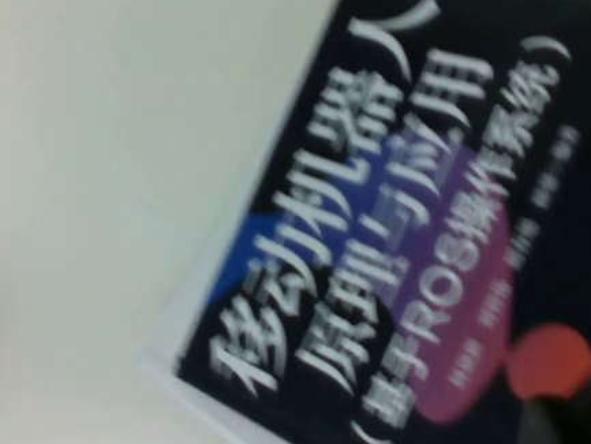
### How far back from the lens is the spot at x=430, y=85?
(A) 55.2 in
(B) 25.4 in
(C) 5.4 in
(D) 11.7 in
(D) 11.7 in

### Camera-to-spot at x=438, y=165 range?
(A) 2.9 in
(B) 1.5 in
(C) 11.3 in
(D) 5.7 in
(C) 11.3 in

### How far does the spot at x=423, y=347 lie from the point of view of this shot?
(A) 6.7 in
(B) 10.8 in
(B) 10.8 in

